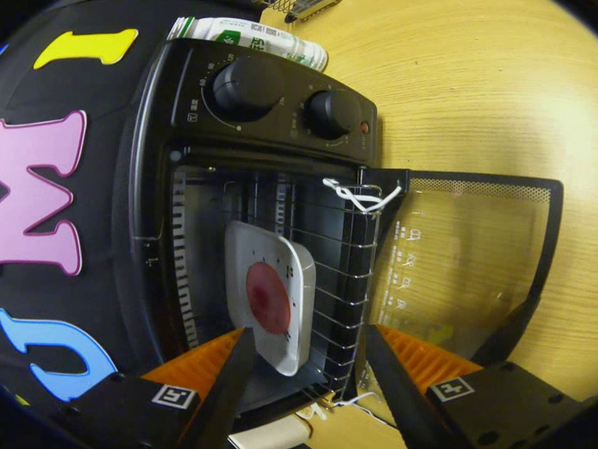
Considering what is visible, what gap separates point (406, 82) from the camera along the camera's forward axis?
0.607ft

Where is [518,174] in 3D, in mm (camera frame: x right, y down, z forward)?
(155, -42, 128)

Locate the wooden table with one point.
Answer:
[506, 91]

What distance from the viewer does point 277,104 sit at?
13.1cm

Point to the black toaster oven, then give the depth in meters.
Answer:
[272,118], 0.131 meters

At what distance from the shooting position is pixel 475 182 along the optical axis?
15.2cm

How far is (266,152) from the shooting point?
0.452 ft

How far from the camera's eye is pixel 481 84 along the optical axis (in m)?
0.13

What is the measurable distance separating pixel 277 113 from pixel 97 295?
1.784 feet

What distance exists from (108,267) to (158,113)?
1.584 feet

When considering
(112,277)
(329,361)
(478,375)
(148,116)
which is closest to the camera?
(478,375)

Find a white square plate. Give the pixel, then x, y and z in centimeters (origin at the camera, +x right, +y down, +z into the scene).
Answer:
[281, 247], at (-1.3, 2.0, 19.1)

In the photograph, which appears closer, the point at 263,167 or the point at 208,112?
the point at 208,112

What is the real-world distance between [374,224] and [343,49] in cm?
24.7

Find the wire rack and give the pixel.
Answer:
[342, 278]

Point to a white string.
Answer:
[374, 206]

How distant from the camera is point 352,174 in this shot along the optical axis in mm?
187

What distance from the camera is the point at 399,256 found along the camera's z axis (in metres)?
0.21

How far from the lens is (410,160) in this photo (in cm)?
19.9

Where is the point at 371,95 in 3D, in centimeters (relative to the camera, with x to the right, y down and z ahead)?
(7.1, -14.8, 21.7)

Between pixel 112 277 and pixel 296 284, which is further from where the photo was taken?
pixel 112 277

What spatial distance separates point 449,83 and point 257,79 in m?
0.16
